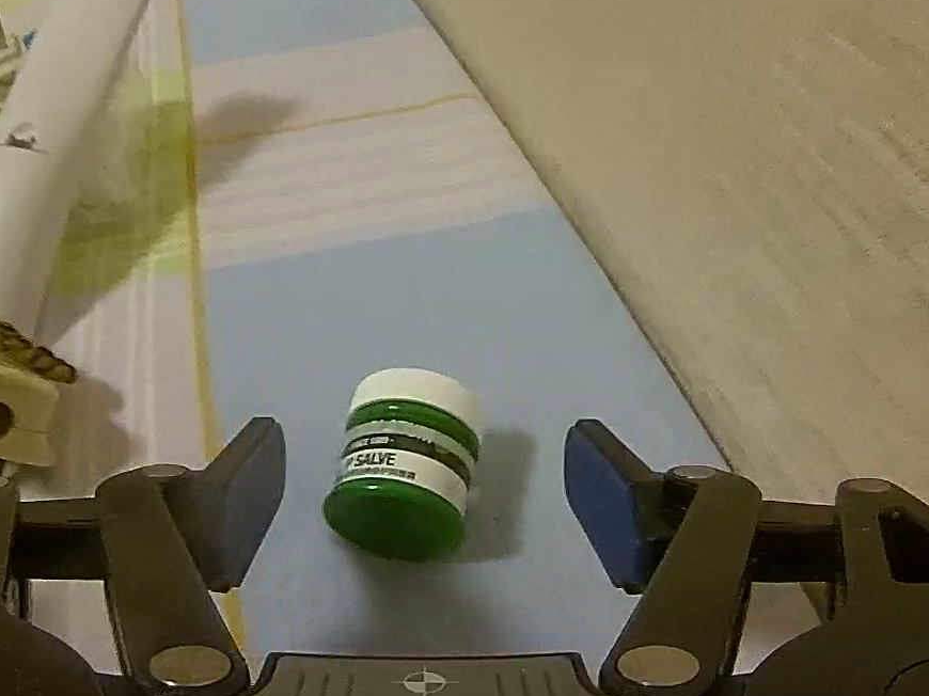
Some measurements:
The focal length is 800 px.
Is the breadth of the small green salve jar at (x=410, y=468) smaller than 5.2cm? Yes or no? yes
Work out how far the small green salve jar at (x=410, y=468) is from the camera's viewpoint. I'd say 154mm.
